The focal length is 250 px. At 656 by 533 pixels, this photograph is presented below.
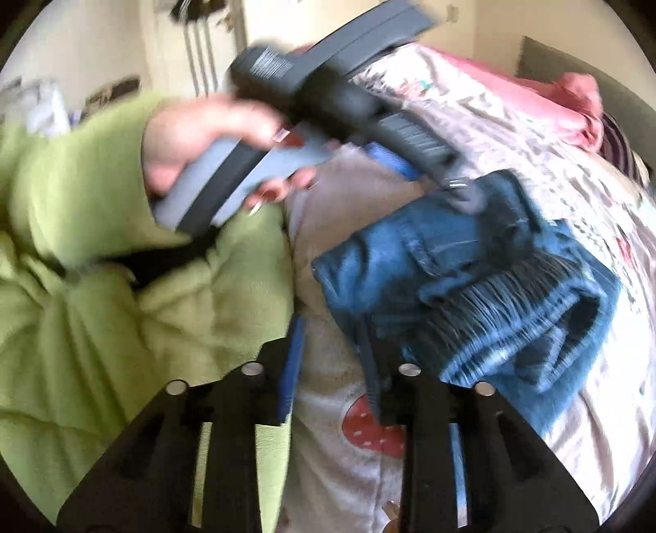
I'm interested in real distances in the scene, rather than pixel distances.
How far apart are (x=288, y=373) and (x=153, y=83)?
10.727 feet

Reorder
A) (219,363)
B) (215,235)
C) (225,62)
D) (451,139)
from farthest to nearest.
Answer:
(225,62) > (451,139) > (215,235) > (219,363)

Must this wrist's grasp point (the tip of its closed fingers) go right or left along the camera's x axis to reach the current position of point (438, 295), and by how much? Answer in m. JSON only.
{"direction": "right", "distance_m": 0.064}

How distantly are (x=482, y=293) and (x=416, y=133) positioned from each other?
0.089m

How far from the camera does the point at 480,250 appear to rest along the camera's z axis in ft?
0.486

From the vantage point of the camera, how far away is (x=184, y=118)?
9.8cm

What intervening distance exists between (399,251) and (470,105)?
56.0cm

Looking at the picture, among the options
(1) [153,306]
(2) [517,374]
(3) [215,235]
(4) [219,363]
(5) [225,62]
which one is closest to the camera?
(2) [517,374]

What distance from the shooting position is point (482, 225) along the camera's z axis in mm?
158

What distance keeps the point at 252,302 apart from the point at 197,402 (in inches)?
4.68

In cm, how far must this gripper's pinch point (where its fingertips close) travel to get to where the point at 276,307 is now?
6.0

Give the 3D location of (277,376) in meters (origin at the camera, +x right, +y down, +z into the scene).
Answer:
(-0.017, 0.038, 0.076)

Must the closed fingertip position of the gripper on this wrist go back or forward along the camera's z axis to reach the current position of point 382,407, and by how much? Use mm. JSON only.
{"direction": "back", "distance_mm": 64}

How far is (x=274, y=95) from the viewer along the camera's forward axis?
0.333 feet

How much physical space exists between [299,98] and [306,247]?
156 millimetres

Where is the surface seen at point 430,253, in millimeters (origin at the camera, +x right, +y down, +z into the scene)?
(67, -5, 154)

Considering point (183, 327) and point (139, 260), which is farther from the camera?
point (139, 260)

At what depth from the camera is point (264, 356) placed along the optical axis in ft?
0.285

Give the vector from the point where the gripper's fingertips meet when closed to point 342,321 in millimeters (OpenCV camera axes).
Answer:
(9, 3, 33)

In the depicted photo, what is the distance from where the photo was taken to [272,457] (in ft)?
0.398

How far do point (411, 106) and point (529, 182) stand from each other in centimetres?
28.2

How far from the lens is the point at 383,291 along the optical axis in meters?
0.157

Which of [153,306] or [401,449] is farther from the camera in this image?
[153,306]

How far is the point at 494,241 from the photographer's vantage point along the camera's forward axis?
0.485 feet

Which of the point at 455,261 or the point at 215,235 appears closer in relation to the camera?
the point at 455,261

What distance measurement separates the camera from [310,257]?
9.24 inches

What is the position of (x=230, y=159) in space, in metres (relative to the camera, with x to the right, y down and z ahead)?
(-0.056, -0.059, 0.129)
